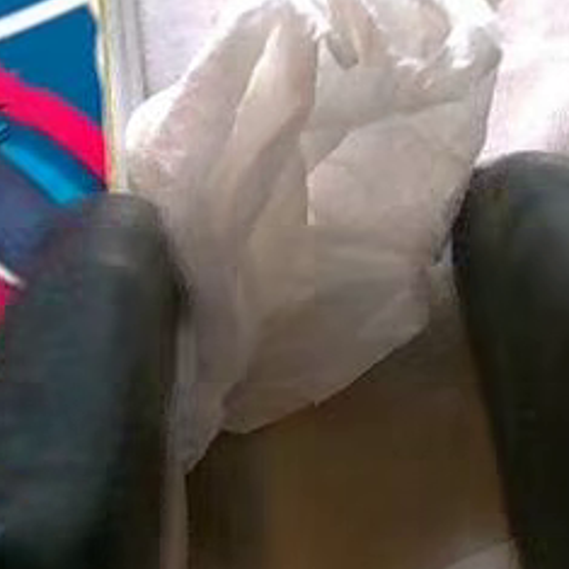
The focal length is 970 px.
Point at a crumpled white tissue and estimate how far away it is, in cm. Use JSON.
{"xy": [315, 102], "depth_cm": 8.9}
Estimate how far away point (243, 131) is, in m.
0.09
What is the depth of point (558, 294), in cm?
7.8
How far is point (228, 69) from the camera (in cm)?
8.9
